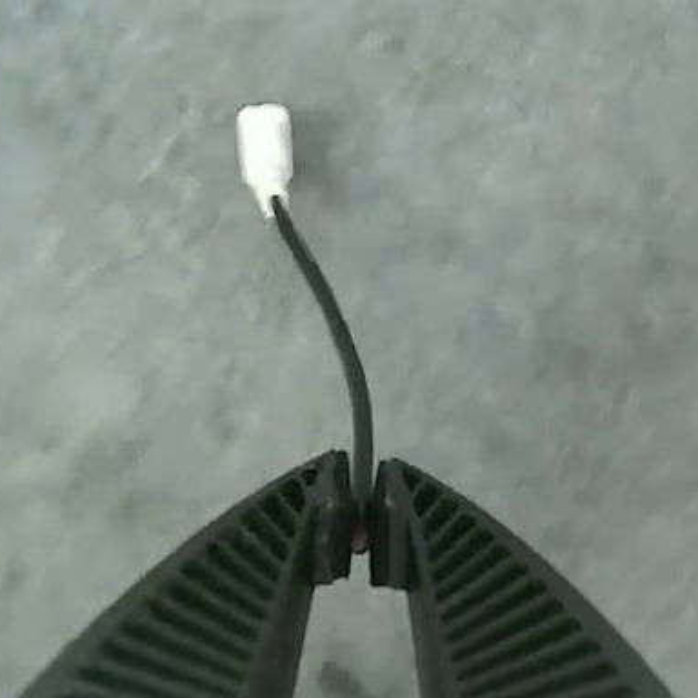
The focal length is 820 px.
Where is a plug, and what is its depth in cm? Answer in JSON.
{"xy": [264, 151], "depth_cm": 24.4}
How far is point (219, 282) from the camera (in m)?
0.264
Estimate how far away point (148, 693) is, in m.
0.082
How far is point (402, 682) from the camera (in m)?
0.291
